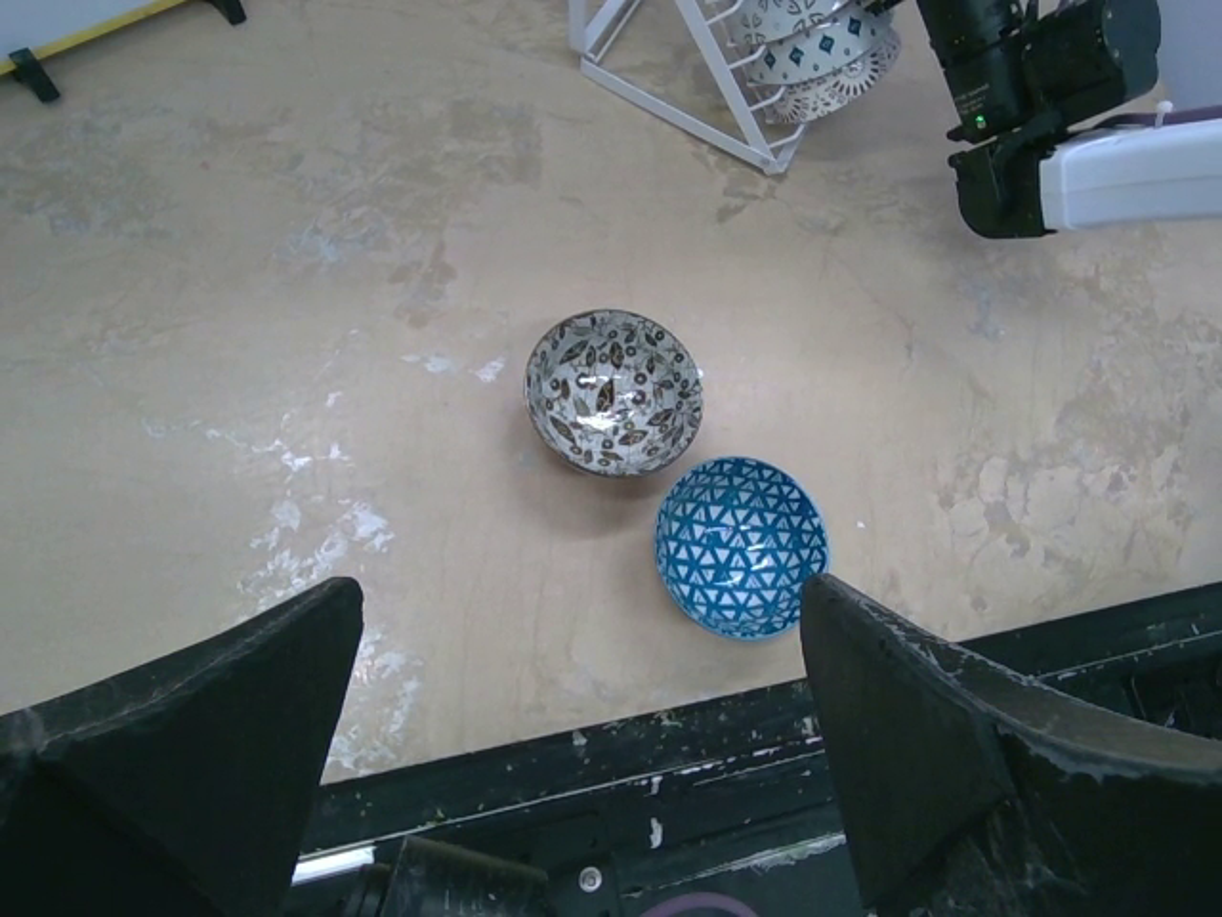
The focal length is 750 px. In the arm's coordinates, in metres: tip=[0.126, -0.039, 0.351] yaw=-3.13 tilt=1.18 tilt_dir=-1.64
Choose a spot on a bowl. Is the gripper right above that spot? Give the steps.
Bowl: at (739, 535)
Where the gripper would land: (488, 685)
Gap right in the image ≈ 0.166 m
Gap up in the image ≈ 0.102 m
Image right, in the arm's axes = (cos(yaw), sin(yaw)) = (cos(-3.13), sin(-3.13)) = (-1.000, -0.012)
Image up, in the arm's axes = (-sin(yaw), cos(yaw)) = (0.012, -1.000)
Move = gap right · image right + gap up · image up = 0.166 · (-1.000, -0.012) + 0.102 · (0.012, -1.000) = (-0.165, -0.104) m
New position = tip + move = (0.126, -0.039) + (-0.165, -0.104) = (-0.039, -0.143) m
Length of the move = √((-0.165)² + (-0.104)²) = 0.195 m
Lined up (within 0.02 m)? 0.195 ≥ 0.02, so no
